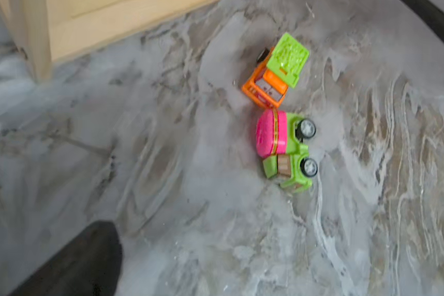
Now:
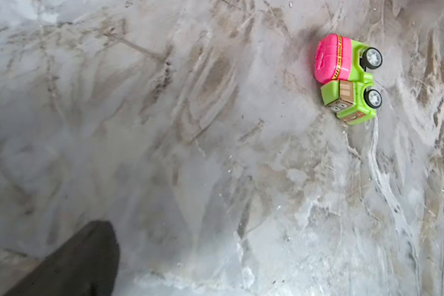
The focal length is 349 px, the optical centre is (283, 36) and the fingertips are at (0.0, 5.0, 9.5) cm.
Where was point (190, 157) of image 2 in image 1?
[135, 249]
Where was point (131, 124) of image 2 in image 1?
[75, 224]
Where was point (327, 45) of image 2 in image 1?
[264, 121]
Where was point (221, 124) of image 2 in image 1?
[167, 211]
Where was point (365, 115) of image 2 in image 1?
[303, 185]
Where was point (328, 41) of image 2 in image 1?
[265, 118]
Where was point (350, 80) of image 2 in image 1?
[287, 153]
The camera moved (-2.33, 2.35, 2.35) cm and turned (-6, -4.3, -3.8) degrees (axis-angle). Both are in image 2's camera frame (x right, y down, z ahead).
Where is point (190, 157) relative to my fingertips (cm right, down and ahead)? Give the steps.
In image 1: (135, 249)
Lens distortion: small, but non-square pixels can throw off triangulation
Estimated depth ≈ 18.0 cm
Right of the camera ≈ -4.8 cm
Down from the camera ≈ 5.8 cm
From the fingertips = (right, down, depth) - fingertips = (-4.8, 5.8, 18.0) - (0.0, 5.0, 9.5) = (-4.8, 0.8, 8.5) cm
Would closing now pinch that exact spot? no
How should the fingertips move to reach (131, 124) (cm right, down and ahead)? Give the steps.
In image 1: (75, 224)
Lens distortion: small, but non-square pixels can throw off triangulation
Estimated depth ≈ 17.2 cm
Right of the camera ≈ -7.5 cm
Down from the camera ≈ 4.0 cm
From the fingertips = (right, down, depth) - fingertips = (-7.5, 4.0, 17.2) - (0.0, 5.0, 9.5) = (-7.5, -1.0, 7.7) cm
Would closing now pinch that exact spot? no
